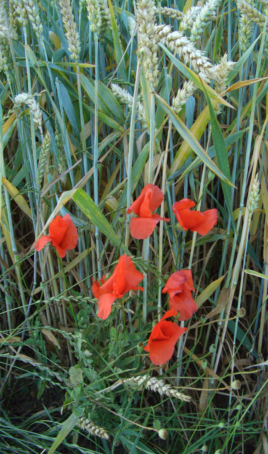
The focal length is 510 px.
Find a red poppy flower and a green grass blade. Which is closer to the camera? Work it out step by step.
Red poppy flower: at (117, 285), depth: about 54.6 cm
Green grass blade: at (221, 157), depth: about 64.1 cm
Depths: 54.6 < 64.1
Closer to the camera: red poppy flower
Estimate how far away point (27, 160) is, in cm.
79.8
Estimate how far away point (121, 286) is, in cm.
55.0
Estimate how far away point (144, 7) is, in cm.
52.8
